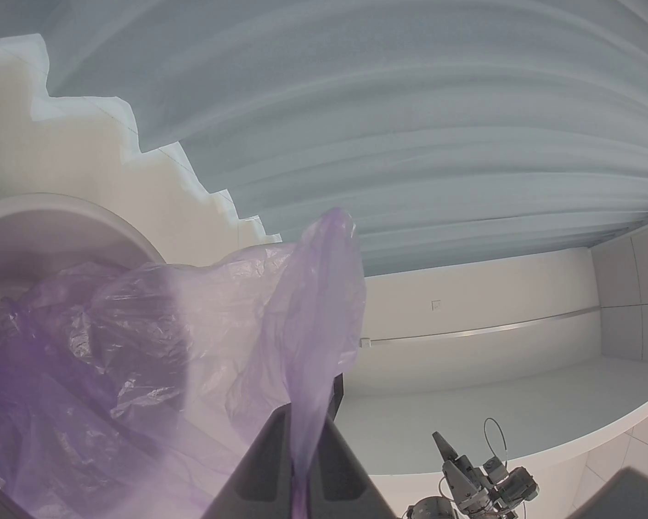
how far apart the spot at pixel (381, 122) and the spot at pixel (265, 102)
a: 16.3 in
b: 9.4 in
b
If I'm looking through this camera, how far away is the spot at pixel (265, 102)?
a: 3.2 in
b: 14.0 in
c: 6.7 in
b
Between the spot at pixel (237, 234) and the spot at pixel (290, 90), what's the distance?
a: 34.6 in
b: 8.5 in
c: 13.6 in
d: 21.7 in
d
